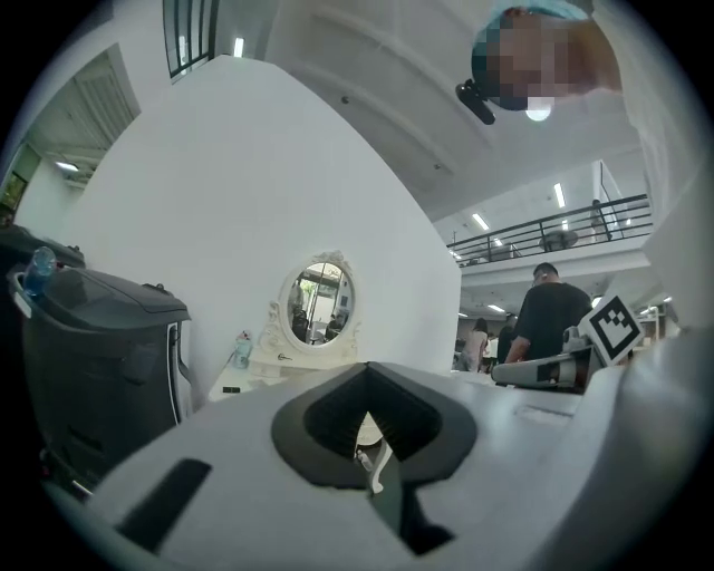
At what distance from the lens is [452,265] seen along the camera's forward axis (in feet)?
6.483

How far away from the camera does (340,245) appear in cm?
124.5

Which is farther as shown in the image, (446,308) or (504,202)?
(504,202)

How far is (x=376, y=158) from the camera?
1542mm

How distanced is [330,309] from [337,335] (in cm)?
19.5

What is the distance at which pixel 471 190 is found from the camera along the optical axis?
3.690 metres

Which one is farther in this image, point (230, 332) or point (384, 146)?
point (384, 146)

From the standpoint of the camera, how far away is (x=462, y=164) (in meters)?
3.264

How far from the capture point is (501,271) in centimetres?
288.4

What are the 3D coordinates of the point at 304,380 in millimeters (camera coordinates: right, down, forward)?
(-32, 55, 84)

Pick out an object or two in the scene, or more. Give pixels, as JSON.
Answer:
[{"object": "mirror", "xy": [319, 305]}]

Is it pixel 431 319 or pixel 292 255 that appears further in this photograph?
pixel 431 319

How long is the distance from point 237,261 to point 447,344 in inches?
85.12

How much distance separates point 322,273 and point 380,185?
1061 millimetres

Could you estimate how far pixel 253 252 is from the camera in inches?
37.61

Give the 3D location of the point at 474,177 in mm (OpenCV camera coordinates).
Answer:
(2861, -2660, 3376)

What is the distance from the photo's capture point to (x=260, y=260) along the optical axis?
0.974m

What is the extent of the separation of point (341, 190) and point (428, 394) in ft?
4.889
